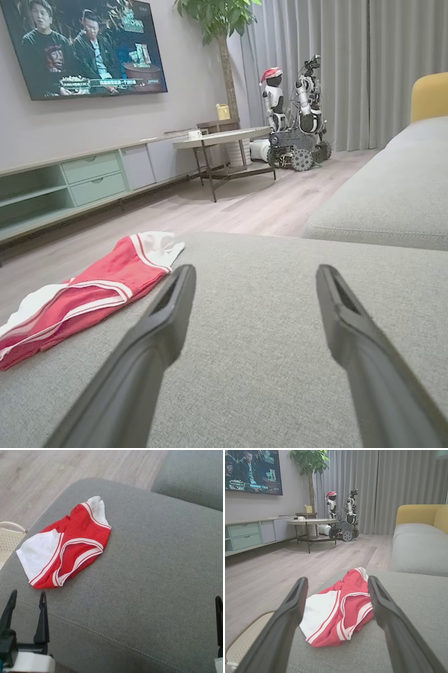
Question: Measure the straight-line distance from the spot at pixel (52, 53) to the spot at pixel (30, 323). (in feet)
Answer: ~7.8 feet

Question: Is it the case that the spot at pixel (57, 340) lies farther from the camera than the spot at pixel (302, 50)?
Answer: No

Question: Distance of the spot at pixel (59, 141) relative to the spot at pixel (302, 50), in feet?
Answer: ~9.3 feet

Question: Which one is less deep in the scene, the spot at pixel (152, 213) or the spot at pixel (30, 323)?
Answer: The spot at pixel (30, 323)

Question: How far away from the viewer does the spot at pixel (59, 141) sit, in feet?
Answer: ~7.7 feet

